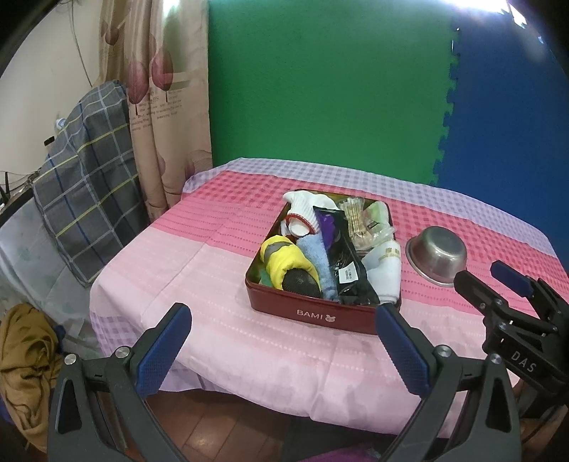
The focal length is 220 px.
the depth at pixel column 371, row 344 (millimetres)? 217 mm
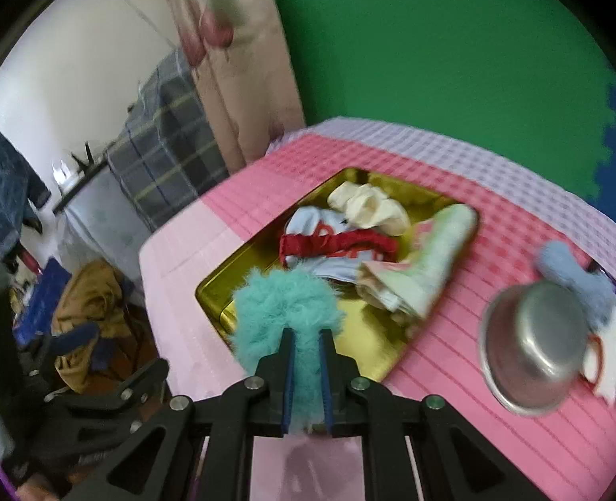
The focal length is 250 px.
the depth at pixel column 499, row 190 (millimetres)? 275 mm
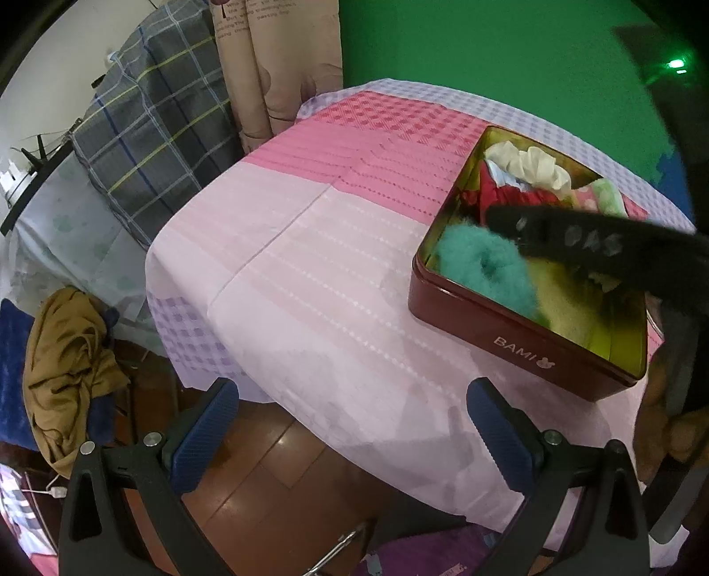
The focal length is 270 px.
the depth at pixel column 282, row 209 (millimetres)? 252 mm
